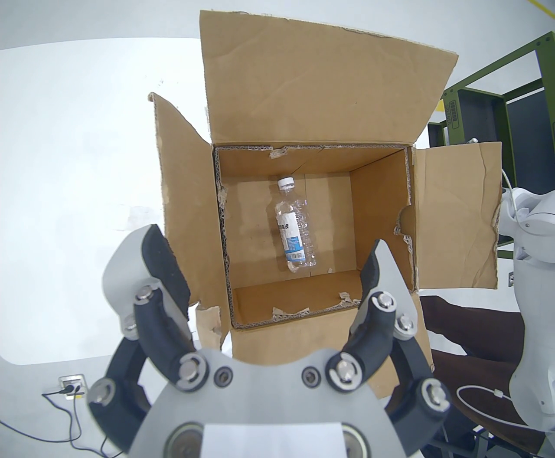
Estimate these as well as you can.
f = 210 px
Could you work out the distance between pixel (354, 96) and pixel (415, 219)? In cm, please. Reply in plain English.
=> About 21 centimetres.
Tell me the distance between pixel (355, 55) and pixel (231, 119). In cm, please. Reply in plain English.
=> About 15 centimetres apart.
Compute the depth of pixel (349, 296) in camera coordinates. In cm, please. Reply in plain English.
=> The camera is 33 centimetres from pixel (349, 296).
Could you estimate how far pixel (355, 55) is from the camera? In cm, please. Reply in plain English.
=> It's about 21 centimetres away.
Where along the depth axis is pixel (464, 47), counting from the camera? In cm, please. Reply in plain English.
=> I'd estimate 134 centimetres.
I'm trying to figure out how much farther back pixel (100, 267) is than pixel (354, 96). Any idea? In cm, please. Reply in plain English.
=> By about 12 centimetres.
